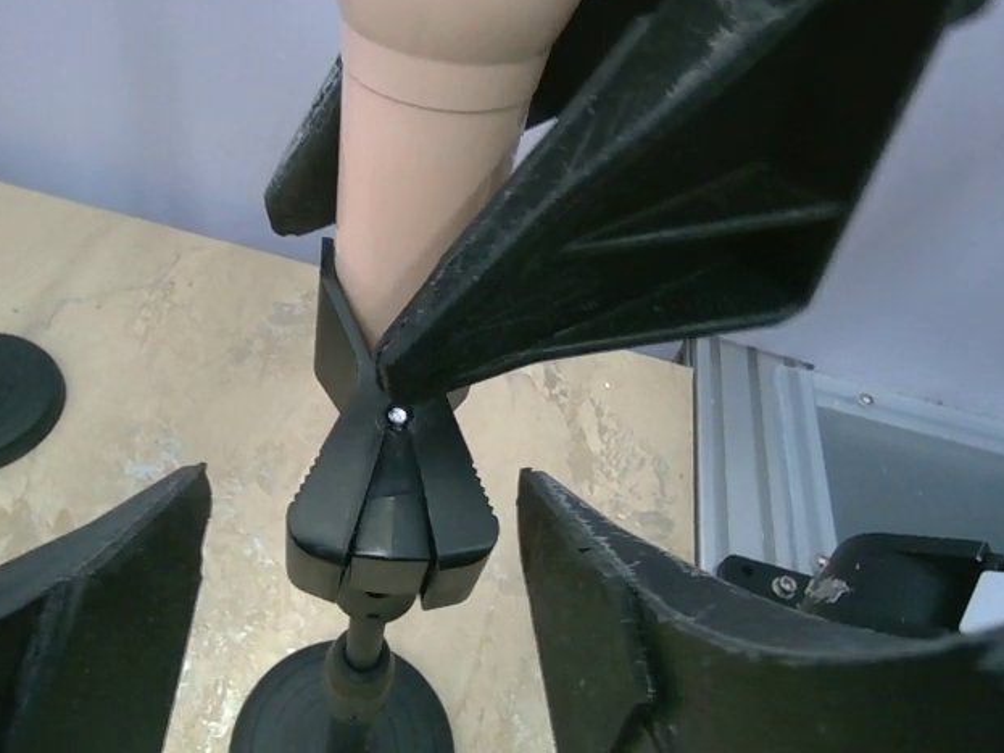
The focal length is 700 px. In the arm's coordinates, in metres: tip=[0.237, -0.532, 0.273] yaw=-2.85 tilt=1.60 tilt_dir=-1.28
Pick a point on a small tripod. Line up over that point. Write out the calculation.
Small tripod: pixel (390, 523)
Where the gripper would land: (361, 485)
Offset right in the image ~ 0.005 m
Offset up in the image ~ -0.019 m
Image right, in the arm's axes = (cos(yaw), sin(yaw)) = (cos(-2.85), sin(-2.85)) = (-0.958, -0.287)
Image up, in the arm's axes = (-sin(yaw), cos(yaw)) = (0.287, -0.958)
Move = offset right * image right + offset up * image up = 0.005 * (-0.958, -0.287) + (-0.019) * (0.287, -0.958) = (-0.010, 0.017) m
Target = tip + move = (0.237, -0.532) + (-0.010, 0.017) = (0.227, -0.515) m
Length of the move = sqrt((-0.010)**2 + 0.017**2) = 0.01972 m
Lined up before moving (within 0.02 m)? 0.01972 < 0.02, so yes
